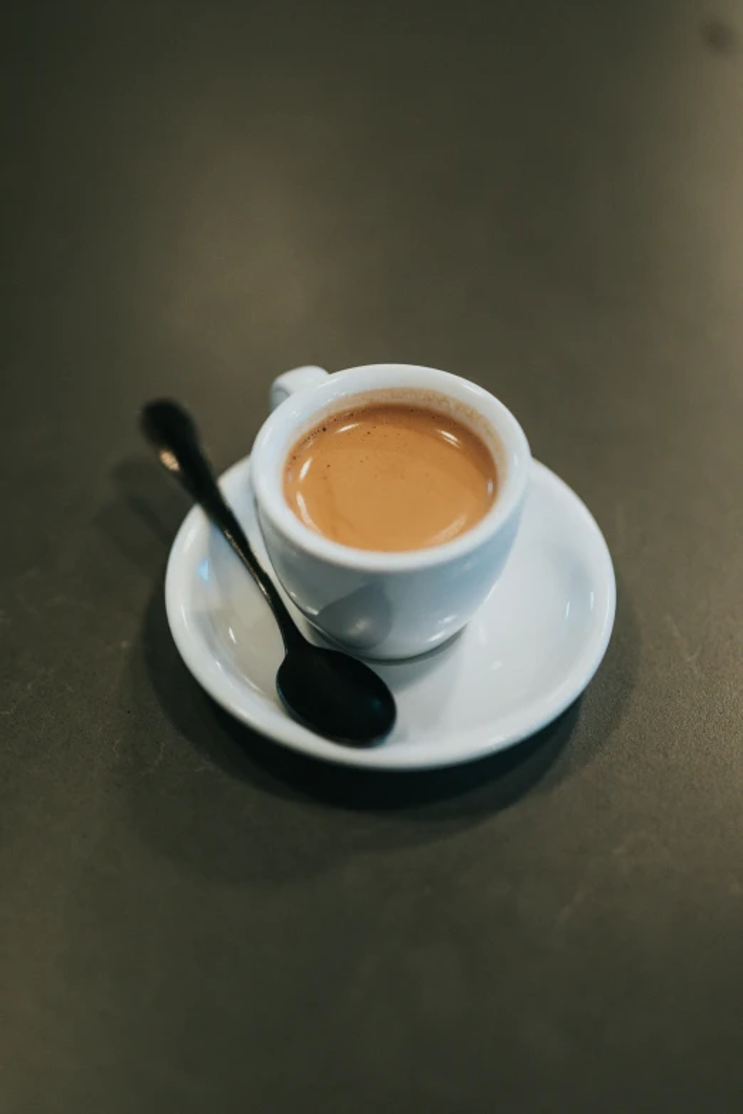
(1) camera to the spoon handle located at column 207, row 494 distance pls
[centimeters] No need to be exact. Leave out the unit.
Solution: 32
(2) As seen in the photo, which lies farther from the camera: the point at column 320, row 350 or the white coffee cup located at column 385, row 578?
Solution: point at column 320, row 350
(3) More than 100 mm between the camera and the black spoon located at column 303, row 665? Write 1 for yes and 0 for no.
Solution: 1
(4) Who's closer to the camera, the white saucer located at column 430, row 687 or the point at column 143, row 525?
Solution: white saucer located at column 430, row 687
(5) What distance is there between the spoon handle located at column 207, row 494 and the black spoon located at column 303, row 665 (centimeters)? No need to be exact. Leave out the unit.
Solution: 5
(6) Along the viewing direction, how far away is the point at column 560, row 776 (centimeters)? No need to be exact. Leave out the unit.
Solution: 32
